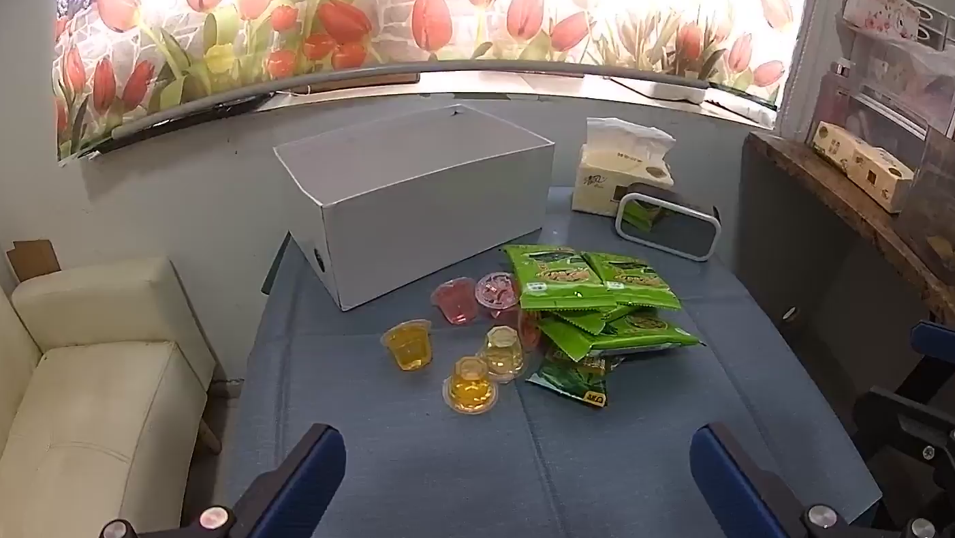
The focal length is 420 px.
Can the hand, opened 0.02 meters, get around the pile stand yellow jelly cups @ x=407, y=344? Return a boolean.
False
Where along the depth axis is the blue-covered tabletop @ x=460, y=516, counting from the camera (meters)? Roughly is fine. Just the number.
0.27
